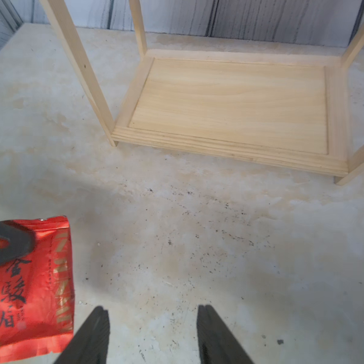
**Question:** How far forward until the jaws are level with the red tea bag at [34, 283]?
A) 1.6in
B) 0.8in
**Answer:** A

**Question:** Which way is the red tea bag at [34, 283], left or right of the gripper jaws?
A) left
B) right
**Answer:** A

